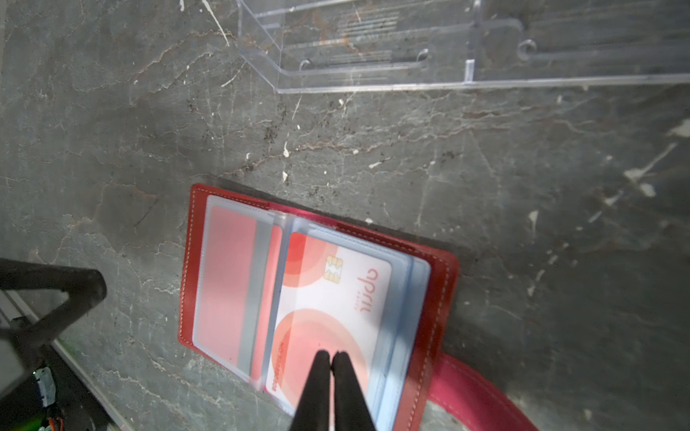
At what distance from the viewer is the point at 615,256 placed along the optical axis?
97 mm

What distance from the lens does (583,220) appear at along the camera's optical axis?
100 mm

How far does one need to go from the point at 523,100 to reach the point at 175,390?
27.1 cm

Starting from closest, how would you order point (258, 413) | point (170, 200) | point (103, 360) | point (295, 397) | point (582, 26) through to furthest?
point (582, 26), point (295, 397), point (258, 413), point (170, 200), point (103, 360)

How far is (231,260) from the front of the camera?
15.2 centimetres

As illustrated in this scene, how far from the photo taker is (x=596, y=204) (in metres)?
0.098

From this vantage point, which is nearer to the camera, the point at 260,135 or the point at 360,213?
the point at 360,213

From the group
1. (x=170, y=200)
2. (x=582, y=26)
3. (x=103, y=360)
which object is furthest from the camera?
(x=103, y=360)

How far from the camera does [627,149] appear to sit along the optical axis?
0.095m

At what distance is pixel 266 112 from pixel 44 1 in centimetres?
33.2

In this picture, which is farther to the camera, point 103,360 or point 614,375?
point 103,360

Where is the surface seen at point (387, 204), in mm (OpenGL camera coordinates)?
(20, 5, -127)

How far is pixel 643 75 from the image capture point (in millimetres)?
93

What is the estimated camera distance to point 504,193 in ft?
0.357

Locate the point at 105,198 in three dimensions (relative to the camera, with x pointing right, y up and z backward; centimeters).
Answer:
(-21.3, 1.5, -22.4)

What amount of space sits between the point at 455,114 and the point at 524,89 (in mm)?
25

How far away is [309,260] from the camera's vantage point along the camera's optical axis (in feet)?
0.429

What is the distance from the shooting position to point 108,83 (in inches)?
8.55

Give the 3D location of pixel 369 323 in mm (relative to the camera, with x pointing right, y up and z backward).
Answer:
(10, -46, -120)

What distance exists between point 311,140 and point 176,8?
0.147m

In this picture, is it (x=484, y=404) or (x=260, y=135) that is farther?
(x=260, y=135)

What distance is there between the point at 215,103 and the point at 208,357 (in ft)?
0.506

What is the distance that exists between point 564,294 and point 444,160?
0.065 meters
